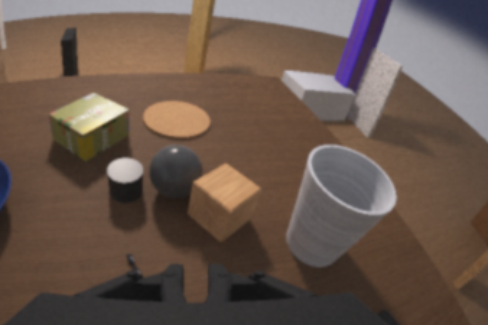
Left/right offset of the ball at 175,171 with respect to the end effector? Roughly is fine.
left: 2 cm
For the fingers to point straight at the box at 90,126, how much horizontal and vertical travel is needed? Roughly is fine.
left: 12 cm; up: 10 cm
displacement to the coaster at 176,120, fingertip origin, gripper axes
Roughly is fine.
left: 3 cm; up: 12 cm; forward: 31 cm
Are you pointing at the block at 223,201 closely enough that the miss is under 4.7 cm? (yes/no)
yes
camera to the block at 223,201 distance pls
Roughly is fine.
27 cm
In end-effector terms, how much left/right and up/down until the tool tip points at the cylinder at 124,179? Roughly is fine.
left: 7 cm; up: 4 cm
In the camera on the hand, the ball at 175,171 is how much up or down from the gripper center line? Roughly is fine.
up: 5 cm
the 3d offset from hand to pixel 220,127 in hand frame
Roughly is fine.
right: 4 cm; up: 11 cm; forward: 32 cm
